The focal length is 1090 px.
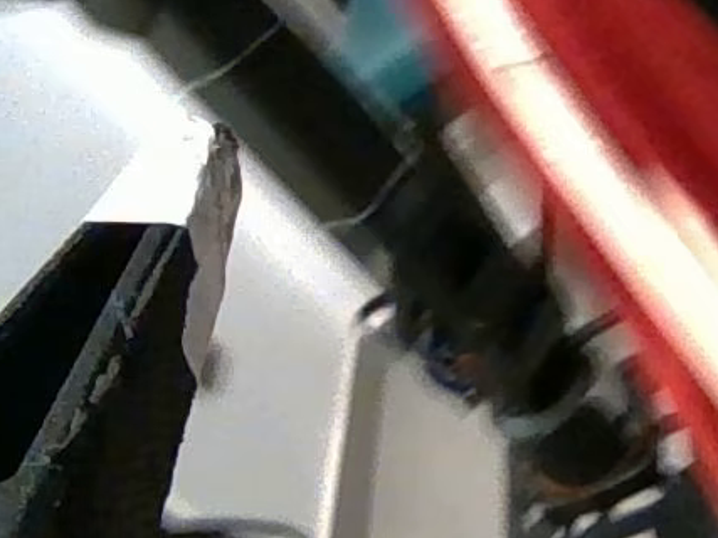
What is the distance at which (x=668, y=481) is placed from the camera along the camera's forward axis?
66.4 cm

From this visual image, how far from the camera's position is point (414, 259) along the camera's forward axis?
57.6cm

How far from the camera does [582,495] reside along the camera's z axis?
0.683 metres

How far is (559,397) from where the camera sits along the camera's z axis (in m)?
0.643

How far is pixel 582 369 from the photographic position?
25.14 inches

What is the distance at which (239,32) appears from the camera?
1.617ft

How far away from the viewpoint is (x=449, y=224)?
0.578m

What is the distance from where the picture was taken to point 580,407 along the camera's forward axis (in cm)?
64.7
